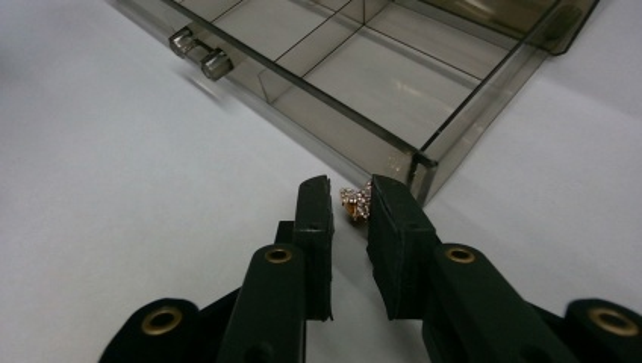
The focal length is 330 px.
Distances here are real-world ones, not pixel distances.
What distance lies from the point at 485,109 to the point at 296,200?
0.082 meters

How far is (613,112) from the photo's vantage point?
12.8 centimetres

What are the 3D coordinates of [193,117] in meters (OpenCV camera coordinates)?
(-0.058, -0.029, 0.148)

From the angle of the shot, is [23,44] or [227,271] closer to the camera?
[227,271]

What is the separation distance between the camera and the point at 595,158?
119 millimetres

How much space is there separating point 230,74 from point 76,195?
81mm

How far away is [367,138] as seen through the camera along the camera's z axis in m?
0.113

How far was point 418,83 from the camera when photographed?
5.71 inches

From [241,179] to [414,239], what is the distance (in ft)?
0.269

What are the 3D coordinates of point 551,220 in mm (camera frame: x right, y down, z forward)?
(77, 13, 109)

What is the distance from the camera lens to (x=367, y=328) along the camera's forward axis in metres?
0.098

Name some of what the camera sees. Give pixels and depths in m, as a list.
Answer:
- small sparkly jewel [356,204]: 0.104 m

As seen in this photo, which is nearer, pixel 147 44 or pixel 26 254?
pixel 26 254

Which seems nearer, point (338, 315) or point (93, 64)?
point (338, 315)

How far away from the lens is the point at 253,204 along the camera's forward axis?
0.123 m

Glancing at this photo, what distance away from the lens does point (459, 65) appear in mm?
148

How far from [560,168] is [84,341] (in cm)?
17.2

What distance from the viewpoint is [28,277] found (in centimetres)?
11.6
